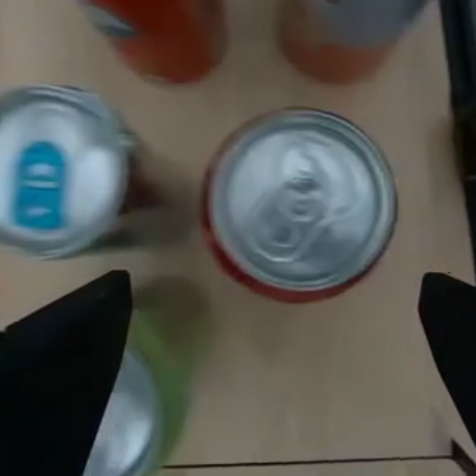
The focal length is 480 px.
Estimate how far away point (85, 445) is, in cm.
8.4
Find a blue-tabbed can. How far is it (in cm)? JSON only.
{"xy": [40, 171], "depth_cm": 14.0}
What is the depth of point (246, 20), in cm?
27.5
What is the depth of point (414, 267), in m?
0.27
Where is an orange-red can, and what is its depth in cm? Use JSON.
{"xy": [137, 0], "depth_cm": 17.3}
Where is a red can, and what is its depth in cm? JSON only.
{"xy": [301, 206], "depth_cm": 14.9}
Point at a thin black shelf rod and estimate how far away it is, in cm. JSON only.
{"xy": [457, 89], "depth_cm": 31.1}
